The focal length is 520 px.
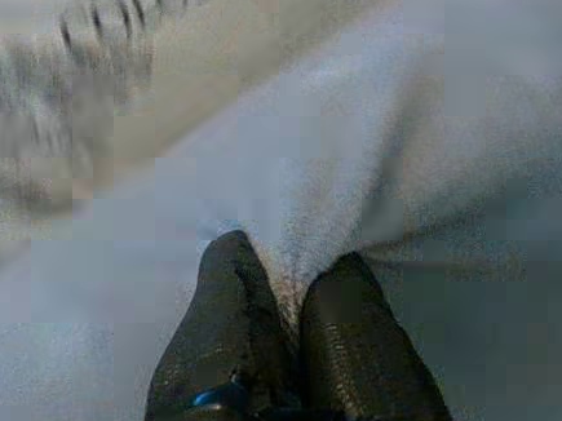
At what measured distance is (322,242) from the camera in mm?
85

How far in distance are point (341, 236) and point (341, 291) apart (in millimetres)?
16

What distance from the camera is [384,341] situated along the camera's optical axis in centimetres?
6.7

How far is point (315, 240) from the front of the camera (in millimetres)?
86

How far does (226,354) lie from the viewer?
0.206ft

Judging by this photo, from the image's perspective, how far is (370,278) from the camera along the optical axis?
8.0 cm

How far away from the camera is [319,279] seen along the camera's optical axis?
2.89 inches

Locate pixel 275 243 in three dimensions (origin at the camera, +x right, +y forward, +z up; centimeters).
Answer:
(-0.1, 8.3, -0.5)

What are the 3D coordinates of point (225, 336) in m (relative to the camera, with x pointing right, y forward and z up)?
(-0.007, 0.065, -0.016)

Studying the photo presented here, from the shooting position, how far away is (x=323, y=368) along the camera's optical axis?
2.57 inches

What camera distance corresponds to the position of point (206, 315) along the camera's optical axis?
2.72 inches

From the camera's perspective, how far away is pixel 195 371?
0.063 metres

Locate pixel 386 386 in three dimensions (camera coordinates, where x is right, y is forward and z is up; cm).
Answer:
(1.2, 6.2, -2.1)
